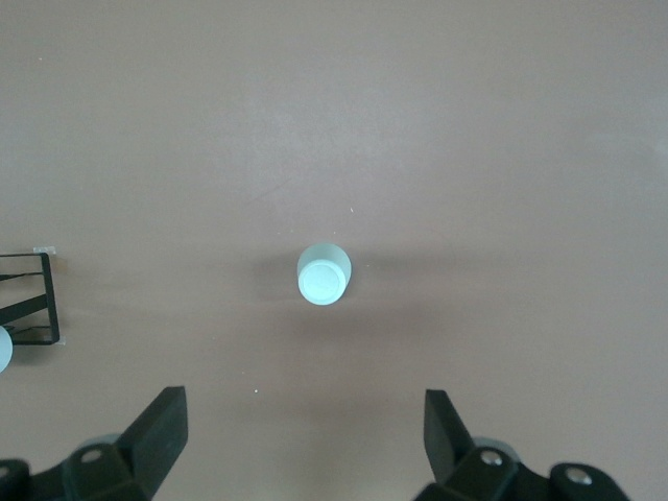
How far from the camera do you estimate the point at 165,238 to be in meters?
0.557

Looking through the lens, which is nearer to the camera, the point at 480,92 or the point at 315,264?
the point at 315,264

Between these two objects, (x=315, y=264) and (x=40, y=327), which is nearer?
(x=315, y=264)

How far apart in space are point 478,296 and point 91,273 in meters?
0.547

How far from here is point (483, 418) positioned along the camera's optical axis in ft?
1.959

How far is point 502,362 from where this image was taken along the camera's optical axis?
22.99 inches

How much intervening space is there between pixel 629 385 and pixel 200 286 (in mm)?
641

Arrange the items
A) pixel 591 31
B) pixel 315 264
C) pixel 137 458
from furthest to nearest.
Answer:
pixel 591 31 → pixel 315 264 → pixel 137 458

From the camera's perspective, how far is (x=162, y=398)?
0.137 m

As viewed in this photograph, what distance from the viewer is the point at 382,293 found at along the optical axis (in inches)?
22.39

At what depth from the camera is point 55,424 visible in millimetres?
600

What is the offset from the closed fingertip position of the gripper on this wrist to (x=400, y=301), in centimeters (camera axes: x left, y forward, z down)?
(-10.0, 40.7, 0.9)

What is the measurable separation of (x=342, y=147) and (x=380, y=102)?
7.6 cm

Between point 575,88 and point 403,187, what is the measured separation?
0.849 feet

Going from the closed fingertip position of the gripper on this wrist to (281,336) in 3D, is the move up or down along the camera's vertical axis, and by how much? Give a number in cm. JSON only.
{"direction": "down", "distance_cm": 6.1}

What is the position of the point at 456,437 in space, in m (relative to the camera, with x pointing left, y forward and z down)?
(-0.034, 0.115, 0.053)

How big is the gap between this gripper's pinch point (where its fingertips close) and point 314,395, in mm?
455

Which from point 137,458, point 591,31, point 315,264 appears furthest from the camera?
point 591,31

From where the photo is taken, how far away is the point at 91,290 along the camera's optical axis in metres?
0.569

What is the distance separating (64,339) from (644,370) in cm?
84.7

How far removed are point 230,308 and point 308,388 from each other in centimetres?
16.4

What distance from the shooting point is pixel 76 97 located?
1.735ft

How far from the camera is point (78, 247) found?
22.03 inches

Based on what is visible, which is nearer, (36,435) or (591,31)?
(591,31)

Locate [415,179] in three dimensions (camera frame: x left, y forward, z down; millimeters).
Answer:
(-107, 544, -98)

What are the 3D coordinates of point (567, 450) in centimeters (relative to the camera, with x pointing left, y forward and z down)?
(-34.9, 60.5, 30.0)

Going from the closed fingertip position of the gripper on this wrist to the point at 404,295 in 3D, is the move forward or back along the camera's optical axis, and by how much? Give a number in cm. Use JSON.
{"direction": "forward", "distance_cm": 40.5}
